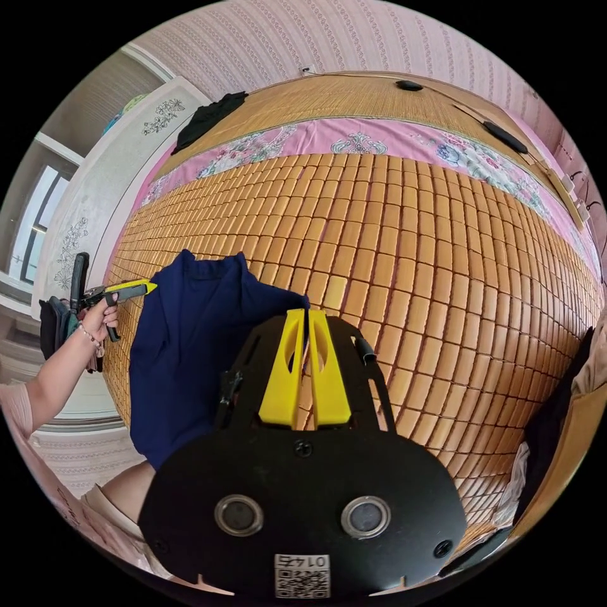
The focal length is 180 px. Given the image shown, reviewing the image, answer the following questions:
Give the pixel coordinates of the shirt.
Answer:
[190, 341]

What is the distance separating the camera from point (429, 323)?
130 millimetres

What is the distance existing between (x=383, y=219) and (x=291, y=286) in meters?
0.12

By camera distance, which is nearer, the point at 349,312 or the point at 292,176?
the point at 349,312

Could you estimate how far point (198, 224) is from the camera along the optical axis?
25.9cm

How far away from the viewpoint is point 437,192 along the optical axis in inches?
5.63

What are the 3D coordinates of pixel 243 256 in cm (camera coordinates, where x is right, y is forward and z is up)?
(-7.3, 20.1, 6.5)

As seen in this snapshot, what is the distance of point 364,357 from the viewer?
79 mm

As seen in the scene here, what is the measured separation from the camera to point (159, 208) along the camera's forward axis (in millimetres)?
365

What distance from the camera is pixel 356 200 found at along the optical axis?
0.565ft

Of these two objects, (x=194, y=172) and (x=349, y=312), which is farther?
(x=194, y=172)

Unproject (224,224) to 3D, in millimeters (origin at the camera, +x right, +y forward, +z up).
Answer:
(-118, 231, 127)

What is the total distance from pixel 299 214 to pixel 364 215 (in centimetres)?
7.5

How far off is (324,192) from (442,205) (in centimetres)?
13.9

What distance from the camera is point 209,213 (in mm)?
254

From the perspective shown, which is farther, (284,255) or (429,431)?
(284,255)

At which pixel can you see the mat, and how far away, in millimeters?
(443, 265), 133 millimeters

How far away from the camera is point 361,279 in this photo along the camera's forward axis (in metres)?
0.15

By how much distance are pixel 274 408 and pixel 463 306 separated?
0.17m
